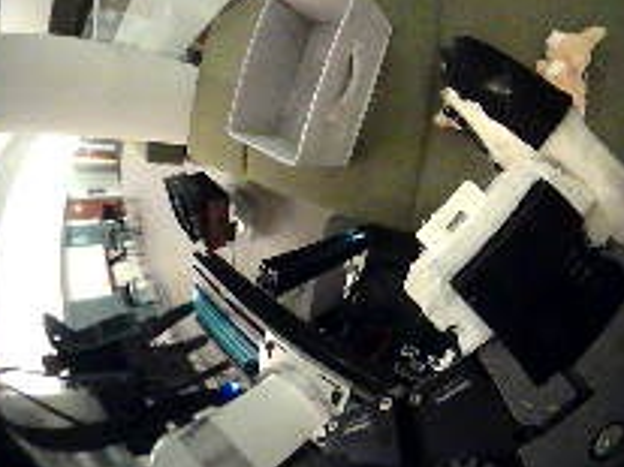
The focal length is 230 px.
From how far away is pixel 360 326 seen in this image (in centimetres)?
69.0

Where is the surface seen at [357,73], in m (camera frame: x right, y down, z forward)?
(0.075, -0.274, 0.325)

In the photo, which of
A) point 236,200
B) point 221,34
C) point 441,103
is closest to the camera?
point 441,103

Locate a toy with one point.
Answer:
(571, 58)

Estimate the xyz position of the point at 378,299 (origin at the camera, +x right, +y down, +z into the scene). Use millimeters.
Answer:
(184, 196, 641)

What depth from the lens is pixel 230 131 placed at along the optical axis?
0.483 m

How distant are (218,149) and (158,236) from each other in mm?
3979

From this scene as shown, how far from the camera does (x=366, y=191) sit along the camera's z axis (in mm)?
480

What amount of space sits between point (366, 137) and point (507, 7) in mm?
415

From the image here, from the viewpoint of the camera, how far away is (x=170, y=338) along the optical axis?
4.231 meters

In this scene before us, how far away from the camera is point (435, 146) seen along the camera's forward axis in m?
0.363

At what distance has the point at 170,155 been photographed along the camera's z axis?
6.784 ft

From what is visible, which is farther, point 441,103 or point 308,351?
point 441,103

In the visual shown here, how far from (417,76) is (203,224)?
1353mm

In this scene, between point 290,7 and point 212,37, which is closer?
point 290,7

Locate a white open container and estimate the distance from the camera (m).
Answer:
(308, 70), 0.482 m

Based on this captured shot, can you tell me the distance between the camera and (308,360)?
0.273 metres

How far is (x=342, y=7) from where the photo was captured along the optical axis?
307 millimetres

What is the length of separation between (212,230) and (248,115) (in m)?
1.004
